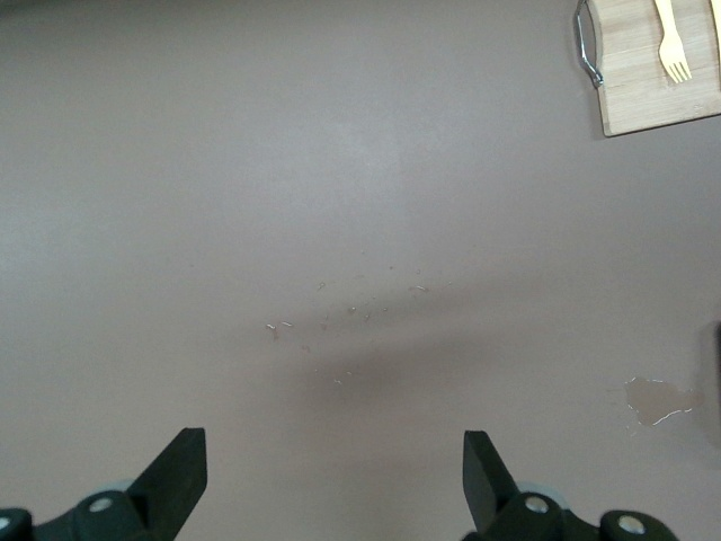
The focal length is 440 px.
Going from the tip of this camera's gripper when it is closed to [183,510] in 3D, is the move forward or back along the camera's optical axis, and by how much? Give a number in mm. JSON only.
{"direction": "back", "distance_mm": 35}

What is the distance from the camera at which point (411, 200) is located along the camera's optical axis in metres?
0.548

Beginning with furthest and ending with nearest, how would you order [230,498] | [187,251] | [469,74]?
1. [230,498]
2. [187,251]
3. [469,74]

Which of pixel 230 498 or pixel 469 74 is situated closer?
pixel 469 74

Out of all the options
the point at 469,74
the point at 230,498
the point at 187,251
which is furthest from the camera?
the point at 230,498

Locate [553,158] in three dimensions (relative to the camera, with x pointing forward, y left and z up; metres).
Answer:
(0.537, -0.235, 0.145)

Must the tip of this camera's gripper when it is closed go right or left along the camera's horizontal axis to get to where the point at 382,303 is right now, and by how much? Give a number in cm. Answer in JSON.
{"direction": "right", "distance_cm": 3.4}

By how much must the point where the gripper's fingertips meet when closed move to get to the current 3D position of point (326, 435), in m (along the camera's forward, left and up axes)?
(0.425, 0.041, -0.154)

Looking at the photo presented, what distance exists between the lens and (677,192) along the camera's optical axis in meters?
0.538

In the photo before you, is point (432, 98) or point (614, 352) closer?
point (432, 98)

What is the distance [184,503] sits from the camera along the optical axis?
0.438 feet

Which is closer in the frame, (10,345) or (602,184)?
(602,184)

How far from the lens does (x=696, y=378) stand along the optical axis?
1.862 ft

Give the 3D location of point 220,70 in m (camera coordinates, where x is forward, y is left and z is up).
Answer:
(0.533, 0.177, 0.252)

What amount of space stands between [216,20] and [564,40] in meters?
0.421

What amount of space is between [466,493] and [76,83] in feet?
2.087

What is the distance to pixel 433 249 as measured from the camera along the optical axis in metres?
0.555

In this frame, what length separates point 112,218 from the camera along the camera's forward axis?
1.835ft

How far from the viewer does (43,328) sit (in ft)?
1.904

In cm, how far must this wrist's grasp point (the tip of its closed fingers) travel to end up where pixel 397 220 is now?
41.2

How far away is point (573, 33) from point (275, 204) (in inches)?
16.40

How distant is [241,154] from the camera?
21.47 inches

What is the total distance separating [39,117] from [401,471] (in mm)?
657

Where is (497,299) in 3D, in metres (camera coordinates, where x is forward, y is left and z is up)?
(0.561, -0.171, -0.031)

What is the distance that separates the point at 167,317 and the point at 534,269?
48.2 cm

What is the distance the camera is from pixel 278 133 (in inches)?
21.31

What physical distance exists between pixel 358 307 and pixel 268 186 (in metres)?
0.191
